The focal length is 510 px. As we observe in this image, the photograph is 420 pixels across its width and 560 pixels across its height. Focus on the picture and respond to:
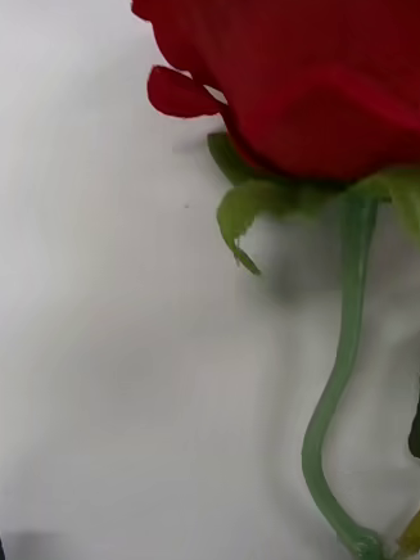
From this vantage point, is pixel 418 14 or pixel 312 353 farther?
pixel 312 353

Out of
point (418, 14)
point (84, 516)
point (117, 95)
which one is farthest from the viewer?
point (117, 95)

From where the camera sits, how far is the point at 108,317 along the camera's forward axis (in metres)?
0.122

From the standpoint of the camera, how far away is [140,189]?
0.129 m

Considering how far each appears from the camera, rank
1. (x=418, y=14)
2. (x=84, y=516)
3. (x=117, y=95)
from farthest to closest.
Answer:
(x=117, y=95) > (x=84, y=516) > (x=418, y=14)

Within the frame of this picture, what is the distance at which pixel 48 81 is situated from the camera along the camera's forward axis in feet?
0.441

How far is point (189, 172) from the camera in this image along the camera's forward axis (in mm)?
130

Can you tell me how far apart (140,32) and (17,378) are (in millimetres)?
96

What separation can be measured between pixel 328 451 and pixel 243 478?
0.021 meters

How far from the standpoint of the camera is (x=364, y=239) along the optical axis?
0.373ft

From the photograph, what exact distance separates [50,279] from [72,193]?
0.022 meters

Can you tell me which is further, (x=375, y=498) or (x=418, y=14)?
(x=375, y=498)

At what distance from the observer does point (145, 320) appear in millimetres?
122

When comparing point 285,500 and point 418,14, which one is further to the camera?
point 285,500

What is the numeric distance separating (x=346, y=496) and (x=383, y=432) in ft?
0.057

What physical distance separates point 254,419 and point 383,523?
0.038 meters

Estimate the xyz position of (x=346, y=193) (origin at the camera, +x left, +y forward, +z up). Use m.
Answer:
(-0.025, 0.091, 0.016)

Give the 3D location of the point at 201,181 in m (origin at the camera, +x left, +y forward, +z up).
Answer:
(0.002, 0.129, 0.025)

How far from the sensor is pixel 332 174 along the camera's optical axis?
0.296ft

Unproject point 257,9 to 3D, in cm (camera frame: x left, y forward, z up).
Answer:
(-0.8, 8.3, 4.5)

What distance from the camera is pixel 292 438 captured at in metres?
0.117

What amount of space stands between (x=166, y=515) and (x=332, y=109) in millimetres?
94

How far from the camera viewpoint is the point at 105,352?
0.121 m
